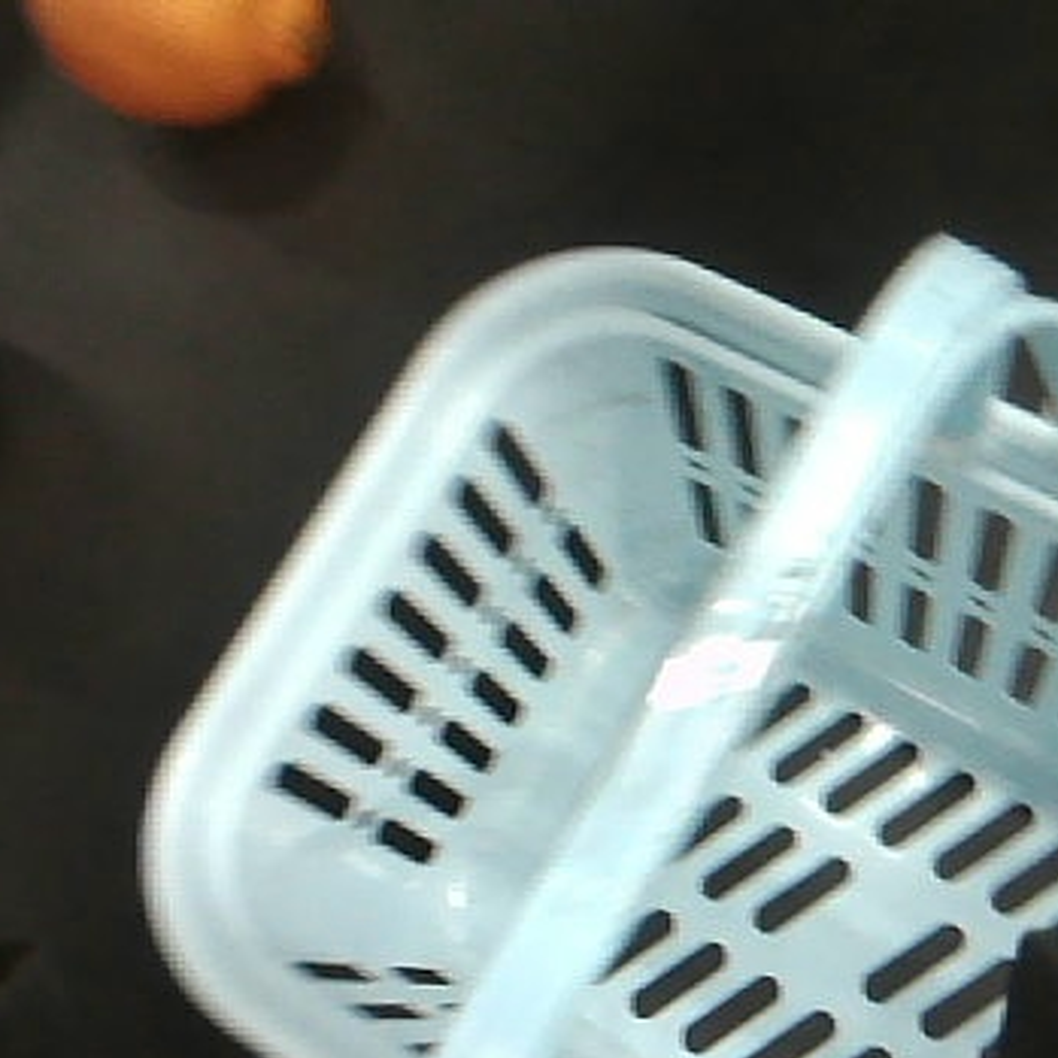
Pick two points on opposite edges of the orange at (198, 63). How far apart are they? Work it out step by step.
Physical span ≈ 8.7 cm
Endpoints: (56, 63), (319, 63)
Apparent span = 319 - 56 = 263 px
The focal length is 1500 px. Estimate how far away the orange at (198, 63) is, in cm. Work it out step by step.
Depth = focal length · physical span / apparent span = 1500 · 8.7 / 263 = 49.6 cm
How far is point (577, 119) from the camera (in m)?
0.520
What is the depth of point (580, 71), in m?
0.524
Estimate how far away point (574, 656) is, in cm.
44.4
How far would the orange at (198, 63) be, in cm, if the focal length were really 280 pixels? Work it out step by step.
Depth = focal length · physical span / apparent span = 280 · 8.7 / 263 = 9.3 cm
